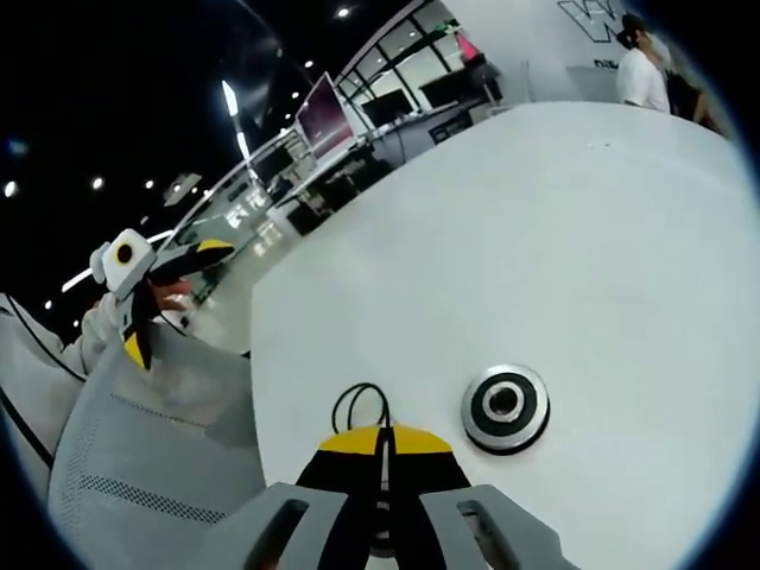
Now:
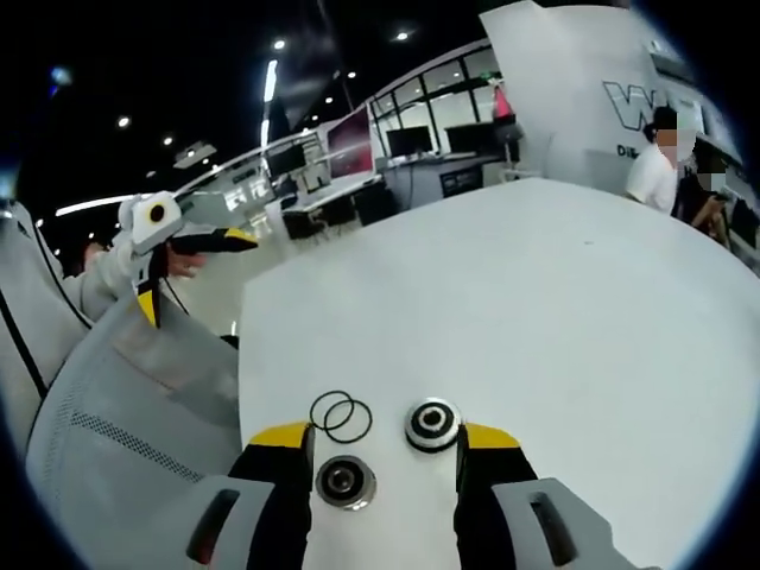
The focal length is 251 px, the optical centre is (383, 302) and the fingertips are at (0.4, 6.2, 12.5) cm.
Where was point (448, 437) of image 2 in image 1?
[533, 425]
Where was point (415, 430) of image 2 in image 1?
[479, 425]
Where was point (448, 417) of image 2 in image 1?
[527, 393]
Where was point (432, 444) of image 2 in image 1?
[511, 443]
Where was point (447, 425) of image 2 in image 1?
[529, 407]
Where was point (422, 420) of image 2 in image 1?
[488, 408]
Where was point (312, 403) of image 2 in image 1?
[335, 405]
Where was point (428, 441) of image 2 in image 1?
[502, 439]
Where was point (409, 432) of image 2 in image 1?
[470, 430]
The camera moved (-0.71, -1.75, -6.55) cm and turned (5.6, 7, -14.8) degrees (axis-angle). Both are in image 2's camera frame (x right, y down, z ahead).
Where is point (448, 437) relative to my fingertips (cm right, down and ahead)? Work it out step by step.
In image 1: (533, 425)
Lens distortion: too large to triangulate
Estimated depth: about 15.0 cm
Right of the camera: about 4.4 cm
Down from the camera: about 9.2 cm
From the fingertips = (right, down, depth) - fingertips = (4.4, 9.2, 15.0) - (0.4, 6.2, 12.5) = (4.0, 3.0, 2.5) cm
Between the fingers? no
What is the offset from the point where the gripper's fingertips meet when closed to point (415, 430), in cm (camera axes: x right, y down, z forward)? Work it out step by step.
In image 1: (479, 425)
Lens distortion: noticeable, but triangulation still works here
Without the rotation = (479, 425) rotated by (-5.6, -7, 14.8) degrees = (412, 470)
Disparity in y = 470 - 430 = 40 px
Pixels from centre = 470 - 302 = 168 px
Depth = (focal length * move down - pixels from centre * move ahead) / disparity = (251 * (-1.75) - 168 * (-6.55)) / 40 = (-439.25 - (-1100.4)) / 40 = 661.15 / 40 = 16.5 cm
Right of the camera: about 2.3 cm
Down from the camera: about 9.3 cm
From the fingertips = (right, down, depth) - fingertips = (2.3, 9.3, 16.5) - (0.4, 6.2, 12.5) = (1.9, 3.1, 4.0) cm
Between the fingers? no
